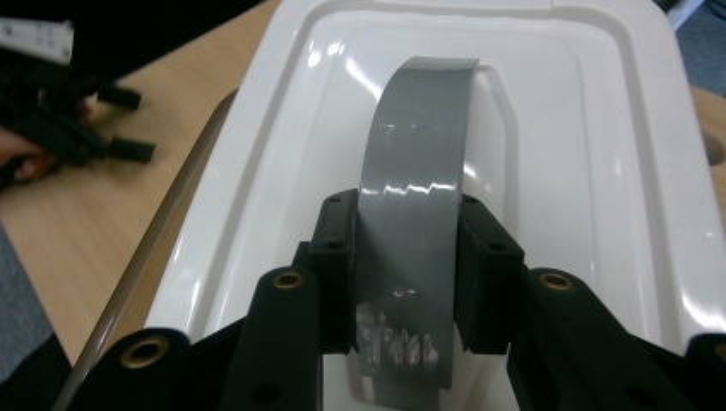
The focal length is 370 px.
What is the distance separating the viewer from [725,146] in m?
0.35

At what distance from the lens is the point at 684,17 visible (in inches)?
52.55

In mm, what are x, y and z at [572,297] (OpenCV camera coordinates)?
(37, 16, 65)

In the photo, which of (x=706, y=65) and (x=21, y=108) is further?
(x=706, y=65)

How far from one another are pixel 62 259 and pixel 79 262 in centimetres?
1.8

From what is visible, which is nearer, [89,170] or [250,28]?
[89,170]

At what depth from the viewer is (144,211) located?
1.166 ft

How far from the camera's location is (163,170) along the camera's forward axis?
0.38 m

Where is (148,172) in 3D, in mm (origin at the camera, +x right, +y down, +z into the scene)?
(-222, -34, 384)

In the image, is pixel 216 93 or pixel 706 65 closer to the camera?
pixel 216 93

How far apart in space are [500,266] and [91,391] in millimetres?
68

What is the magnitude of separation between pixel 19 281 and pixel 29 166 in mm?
947

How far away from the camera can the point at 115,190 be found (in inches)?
14.66

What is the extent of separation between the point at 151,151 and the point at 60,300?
0.15m

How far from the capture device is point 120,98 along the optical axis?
0.42m

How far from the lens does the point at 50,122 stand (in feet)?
1.05

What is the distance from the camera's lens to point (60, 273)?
32.5 centimetres

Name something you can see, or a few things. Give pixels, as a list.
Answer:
- grey tape handle (415,172)
